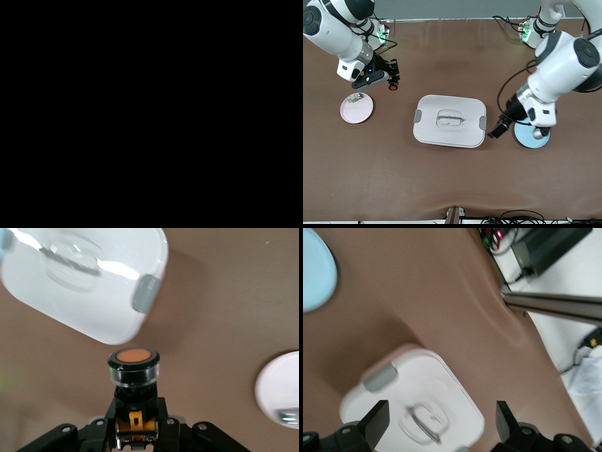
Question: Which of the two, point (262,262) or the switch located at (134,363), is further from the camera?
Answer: Point (262,262).

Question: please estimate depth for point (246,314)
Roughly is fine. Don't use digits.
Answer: Four hundred twenty-seven millimetres.

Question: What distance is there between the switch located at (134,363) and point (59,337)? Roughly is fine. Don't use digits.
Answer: Five hundred fifteen millimetres.

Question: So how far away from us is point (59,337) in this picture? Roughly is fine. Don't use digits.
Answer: Five hundred fifty-eight millimetres.

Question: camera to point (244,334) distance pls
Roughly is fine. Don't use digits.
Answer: Four hundred thirty-four millimetres.

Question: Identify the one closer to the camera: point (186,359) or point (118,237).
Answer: Point (118,237).

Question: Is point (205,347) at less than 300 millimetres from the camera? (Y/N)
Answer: N.

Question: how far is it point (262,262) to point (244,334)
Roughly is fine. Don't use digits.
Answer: One hundred sixty-six millimetres.

